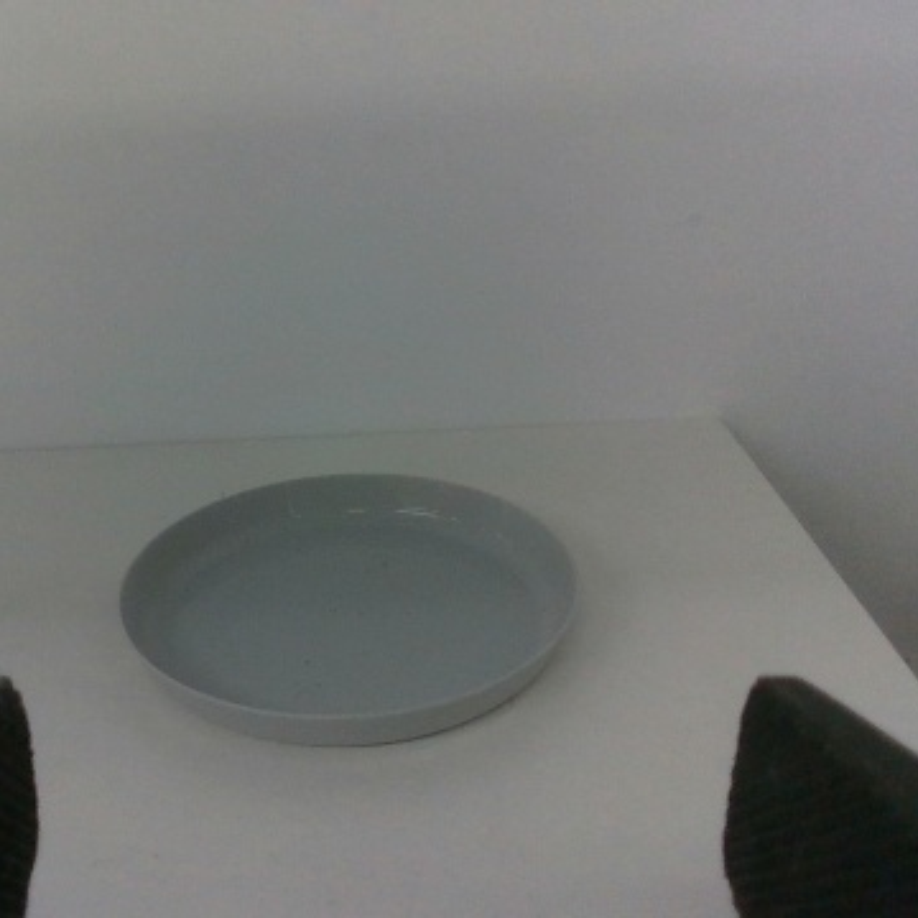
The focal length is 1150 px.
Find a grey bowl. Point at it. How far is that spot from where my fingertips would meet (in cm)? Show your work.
Where the fingertips would meet: pixel (386, 764), depth ≈ 11.9 cm
Grey bowl: pixel (348, 608), depth ≈ 48.6 cm
Ahead = object depth - fingertip depth = 48.6 - 11.9 = 36.7 cm
Right of the fingertips ≈ 0.4 cm
Down from the fingertips ≈ 3.2 cm
Straight-line distance = sqrt(ahead^2 + right^2 + down^2) = sqrt(36.7^2 + 0.4^2 + 3.2^2) = 36.8 cm
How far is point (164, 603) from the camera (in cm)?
49.0
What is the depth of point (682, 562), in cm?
51.8
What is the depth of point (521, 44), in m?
0.564
